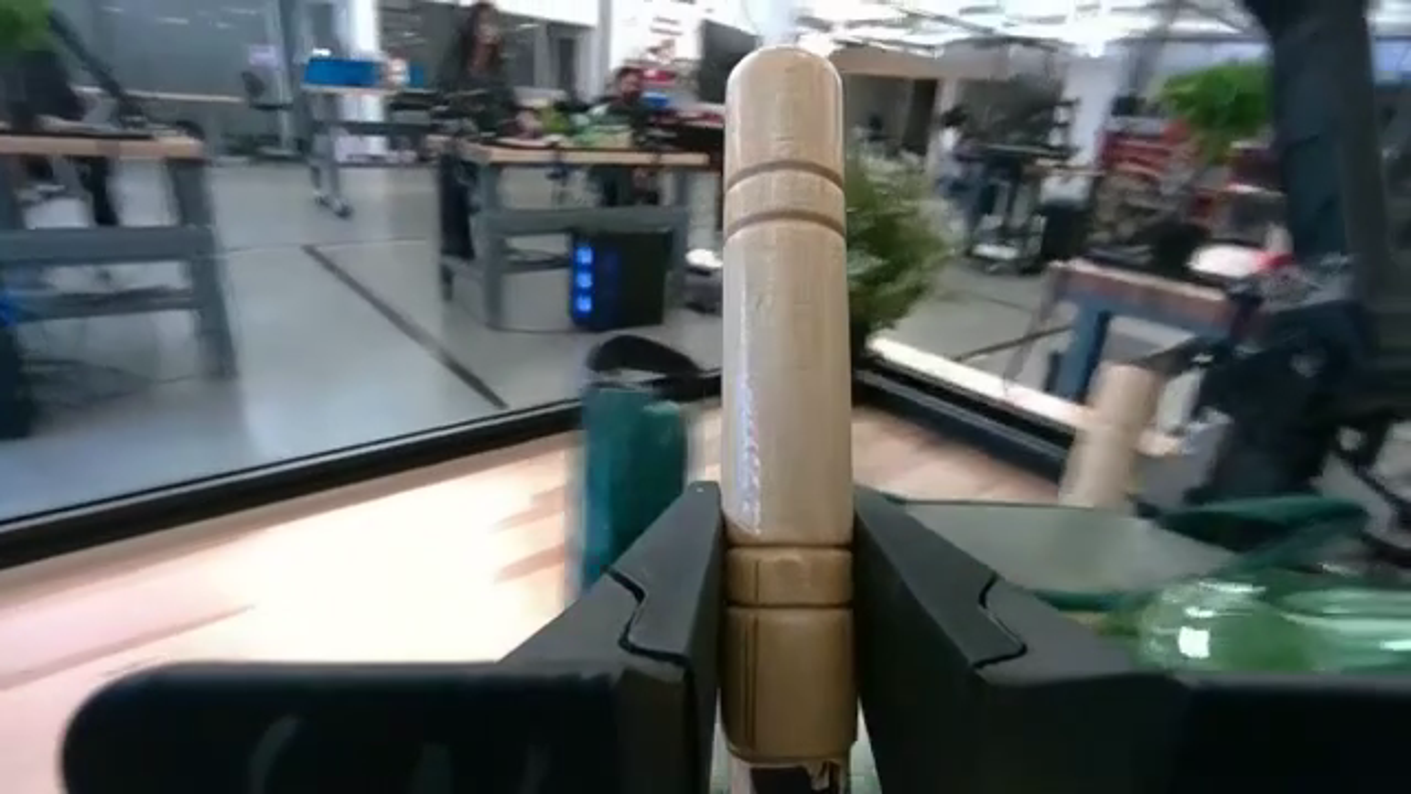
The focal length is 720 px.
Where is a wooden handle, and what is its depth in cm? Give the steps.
Position in the image: (785, 437)
Edge pixels: (723, 420), (848, 418)
Size in the image = √((848 − 723)² + (420 − 418)²) = 125 px
True size ≈ 1.6 cm
Depth = focal length × true size ÷ size in the image = 720 × 1.6 ÷ 125 = 9.2 cm
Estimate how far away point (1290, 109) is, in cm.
42.0
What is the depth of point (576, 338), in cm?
344.5
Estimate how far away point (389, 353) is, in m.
3.040
